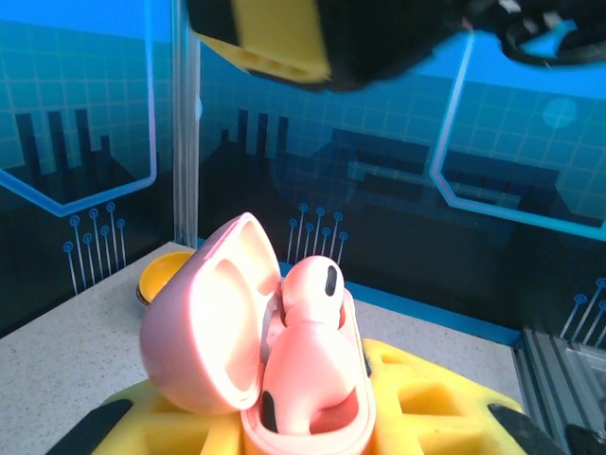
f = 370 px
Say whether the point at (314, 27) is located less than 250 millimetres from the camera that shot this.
Yes.
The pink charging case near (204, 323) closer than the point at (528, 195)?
Yes.
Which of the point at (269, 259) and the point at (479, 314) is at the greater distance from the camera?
The point at (479, 314).
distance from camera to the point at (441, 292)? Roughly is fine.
Roughly 710 millimetres.
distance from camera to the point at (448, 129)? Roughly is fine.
Roughly 610 millimetres.
